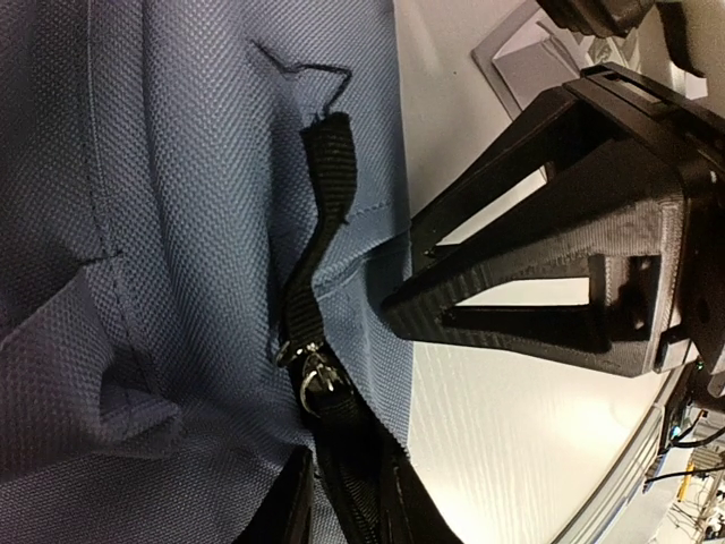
Compute the norm of the vector from the black strap at pixel (327, 170) to pixel (266, 51). Measure in centimetres. No need to be exact. -> 3
Less than 3.7 centimetres from the camera: is that where pixel (142, 443) is? -> no
How far is the black strap at pixel (327, 170) from me, looking through this camera? Measure in centimetres. No need to be exact. -> 8
Please compute the straight-line distance between pixel (256, 25) and pixel (449, 477). Measure in centimetres. No need to be exact. -> 19
Compare the depth of pixel (449, 477) and pixel (185, 485). Which is farther? -> pixel (449, 477)
Pixel (351, 481) and pixel (256, 25): which one is nearer to the camera? -> pixel (256, 25)
Could you estimate how far pixel (266, 51) is from the camera? Measure in centimetres. No need to be exact. -> 7
